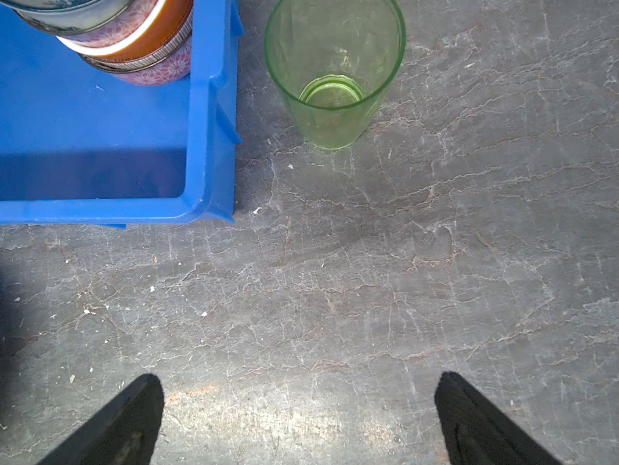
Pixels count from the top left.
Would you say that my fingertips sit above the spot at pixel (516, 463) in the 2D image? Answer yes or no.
Yes.
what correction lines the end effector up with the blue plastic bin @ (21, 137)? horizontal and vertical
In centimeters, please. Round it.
The offset is 27 centimeters to the left and 3 centimeters up.
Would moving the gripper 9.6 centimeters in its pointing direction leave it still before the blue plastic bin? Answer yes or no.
yes
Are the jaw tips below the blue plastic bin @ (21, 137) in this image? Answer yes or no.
Yes.
